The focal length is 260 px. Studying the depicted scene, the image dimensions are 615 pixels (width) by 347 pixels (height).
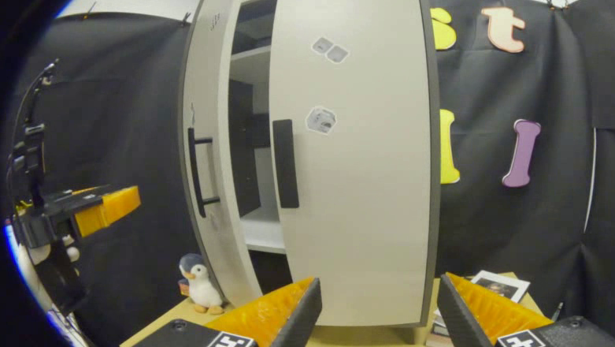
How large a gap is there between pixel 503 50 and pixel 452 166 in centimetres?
58.1

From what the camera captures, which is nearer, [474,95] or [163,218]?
[474,95]

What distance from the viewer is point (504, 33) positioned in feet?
1.992

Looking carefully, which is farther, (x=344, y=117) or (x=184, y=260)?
(x=184, y=260)

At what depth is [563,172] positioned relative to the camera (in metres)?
0.563

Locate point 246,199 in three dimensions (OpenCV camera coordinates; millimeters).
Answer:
(-180, 83, 707)

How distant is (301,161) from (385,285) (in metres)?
0.276

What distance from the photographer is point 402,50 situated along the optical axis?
0.311 m

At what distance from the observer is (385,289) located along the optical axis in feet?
1.249

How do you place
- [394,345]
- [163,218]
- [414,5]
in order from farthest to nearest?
1. [163,218]
2. [394,345]
3. [414,5]

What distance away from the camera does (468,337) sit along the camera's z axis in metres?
0.065

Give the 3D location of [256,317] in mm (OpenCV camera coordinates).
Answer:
(-28, 72, 95)

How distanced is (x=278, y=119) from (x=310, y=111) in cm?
4.9

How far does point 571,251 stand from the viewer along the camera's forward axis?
542 mm

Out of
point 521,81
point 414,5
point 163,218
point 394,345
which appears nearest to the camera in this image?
point 414,5

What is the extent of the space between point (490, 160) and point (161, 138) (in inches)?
51.62

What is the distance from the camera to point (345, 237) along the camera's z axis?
1.234 feet

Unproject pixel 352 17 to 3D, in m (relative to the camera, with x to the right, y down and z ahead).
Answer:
(0.049, -0.270, 0.312)

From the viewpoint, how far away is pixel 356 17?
31.1 cm

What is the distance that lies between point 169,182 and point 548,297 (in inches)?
71.25

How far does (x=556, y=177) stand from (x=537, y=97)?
361 millimetres

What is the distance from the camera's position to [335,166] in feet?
1.176

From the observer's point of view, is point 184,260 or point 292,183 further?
point 184,260
